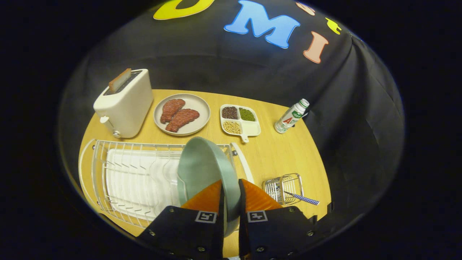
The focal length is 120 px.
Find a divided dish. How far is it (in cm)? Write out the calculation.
Pixel: (240, 121)
Edges: (220, 120), (260, 127)
Span in pixels = sqrt((260 - 220)**2 + (127 - 120)**2) = 41 px
True span ~ 16.1 cm
Distance = focal length * true span / span in pixels = 120 * 16.1 / 41 = 47.1 cm
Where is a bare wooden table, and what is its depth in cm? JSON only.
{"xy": [274, 155], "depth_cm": 42.0}
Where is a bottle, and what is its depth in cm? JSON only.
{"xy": [291, 117], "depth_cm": 41.9}
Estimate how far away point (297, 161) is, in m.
0.435
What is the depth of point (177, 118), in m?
0.359
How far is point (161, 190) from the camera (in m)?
0.224
